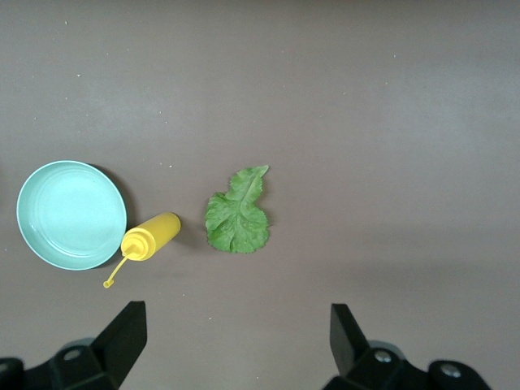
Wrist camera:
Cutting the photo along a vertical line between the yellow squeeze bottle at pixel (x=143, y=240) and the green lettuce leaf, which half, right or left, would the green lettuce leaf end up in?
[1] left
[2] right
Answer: [2]
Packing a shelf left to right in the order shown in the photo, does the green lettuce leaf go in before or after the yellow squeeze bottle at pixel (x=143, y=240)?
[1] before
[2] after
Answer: [2]
